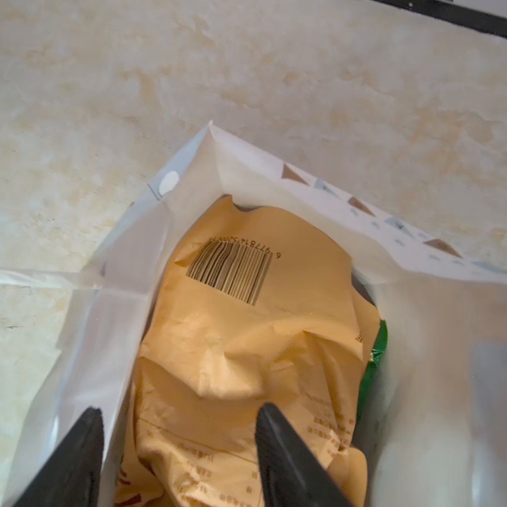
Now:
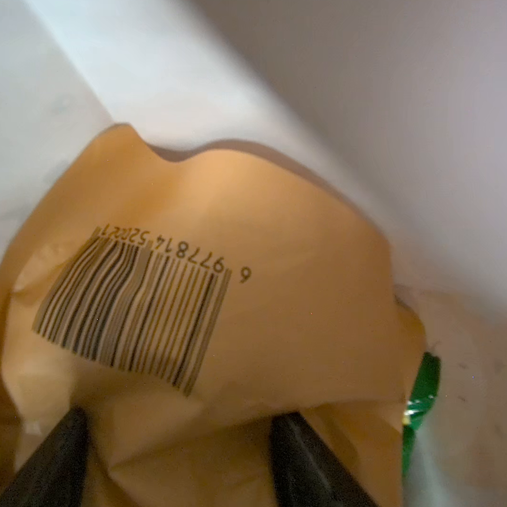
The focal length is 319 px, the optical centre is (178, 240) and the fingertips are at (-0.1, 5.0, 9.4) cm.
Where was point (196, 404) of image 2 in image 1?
[262, 312]
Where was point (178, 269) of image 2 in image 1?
[250, 251]
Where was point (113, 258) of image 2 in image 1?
[220, 248]
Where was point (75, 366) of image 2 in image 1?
[205, 289]
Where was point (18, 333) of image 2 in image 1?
[179, 276]
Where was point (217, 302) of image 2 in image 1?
[266, 266]
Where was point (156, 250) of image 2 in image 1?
[241, 244]
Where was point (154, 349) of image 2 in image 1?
[239, 286]
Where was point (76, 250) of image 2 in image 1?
[203, 245]
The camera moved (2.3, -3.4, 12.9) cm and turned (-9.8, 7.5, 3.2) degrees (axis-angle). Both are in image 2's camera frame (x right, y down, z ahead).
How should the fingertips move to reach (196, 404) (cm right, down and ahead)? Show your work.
Match in image 1: (262, 312)
Lens distortion: small
Corrected for the turn = (262, 312) rotated by (9.8, -7.5, -3.2) degrees = (219, 252)
Parallax in y = 252 - 404 = -152 px
Pixels from centre = 252 - 240 = 12 px
Depth = (focal length * move down - pixels from centre * move ahead) / parallax = (319 * (-3.4) - 12 * 12.9) / (-152) = (-1084.6 - 154.8) / (-152) = -1239.4 / (-152) = 8.2 cm
Right of the camera: about 0.5 cm
Down from the camera: about 3.9 cm
From the fingertips = (right, down, depth) - fingertips = (0.5, 3.9, 8.2) - (-0.1, 5.0, 9.4) = (0.6, -1.1, -1.2) cm
Between the fingers? maybe
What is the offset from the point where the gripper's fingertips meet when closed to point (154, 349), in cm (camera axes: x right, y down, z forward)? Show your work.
Match in image 1: (239, 286)
Lens distortion: small
Corrected for the turn = (239, 286) rotated by (9.8, -7.5, -3.2) degrees = (197, 229)
Parallax in y = 229 - 349 = -120 px
Pixels from centre = 229 - 240 = -11 px
Depth = (focal length * move down - pixels from centre * move ahead) / parallax = (319 * (-3.4) - (-11) * 12.9) / (-120) = (-1084.6 - (-141.9)) / (-120) = -942.7 / (-120) = 7.9 cm
Right of the camera: about -0.6 cm
Down from the camera: about 2.5 cm
From the fingertips = (right, down, depth) - fingertips = (-0.6, 2.5, 7.9) - (-0.1, 5.0, 9.4) = (-0.5, -2.5, -1.5) cm
Between the fingers? no
